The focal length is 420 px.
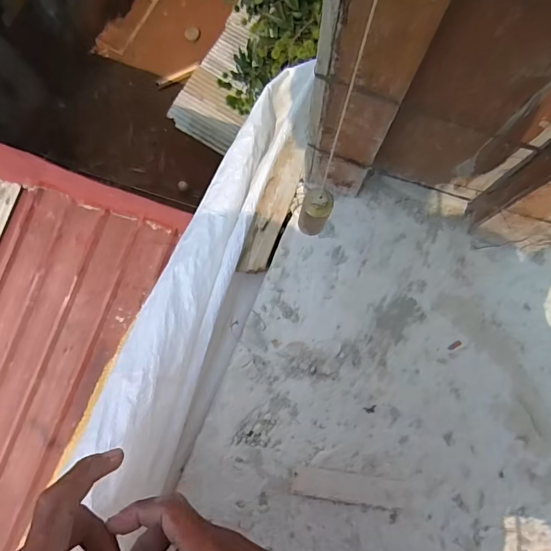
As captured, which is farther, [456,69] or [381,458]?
[381,458]

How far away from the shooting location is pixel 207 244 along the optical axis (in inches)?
19.71

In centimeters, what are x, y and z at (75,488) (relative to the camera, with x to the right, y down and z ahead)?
(-11.8, 12.6, 25.1)

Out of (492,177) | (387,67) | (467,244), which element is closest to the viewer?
(387,67)

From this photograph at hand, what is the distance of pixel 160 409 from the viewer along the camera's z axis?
420 mm

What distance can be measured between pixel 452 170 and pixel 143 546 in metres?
0.435

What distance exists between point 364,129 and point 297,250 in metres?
0.170

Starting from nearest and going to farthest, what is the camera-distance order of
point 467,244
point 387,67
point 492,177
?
point 387,67 < point 492,177 < point 467,244

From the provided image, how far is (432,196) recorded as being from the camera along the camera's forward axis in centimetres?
49.5

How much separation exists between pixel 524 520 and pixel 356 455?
0.182 metres

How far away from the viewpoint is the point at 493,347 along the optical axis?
46.8 centimetres

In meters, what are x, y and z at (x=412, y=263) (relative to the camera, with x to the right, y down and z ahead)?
(0.156, -0.014, 0.482)

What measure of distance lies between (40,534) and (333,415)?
295mm

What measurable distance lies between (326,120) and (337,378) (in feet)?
0.874

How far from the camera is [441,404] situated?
457 mm

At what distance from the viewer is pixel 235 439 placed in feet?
1.487

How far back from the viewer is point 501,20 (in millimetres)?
265

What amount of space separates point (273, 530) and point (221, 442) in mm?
103

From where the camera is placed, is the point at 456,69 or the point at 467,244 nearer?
the point at 456,69

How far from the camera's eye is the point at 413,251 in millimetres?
484

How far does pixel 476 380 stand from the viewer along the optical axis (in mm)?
461

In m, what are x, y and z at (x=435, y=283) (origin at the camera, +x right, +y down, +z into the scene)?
(0.180, 0.009, 0.478)

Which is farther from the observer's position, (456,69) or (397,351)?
(397,351)
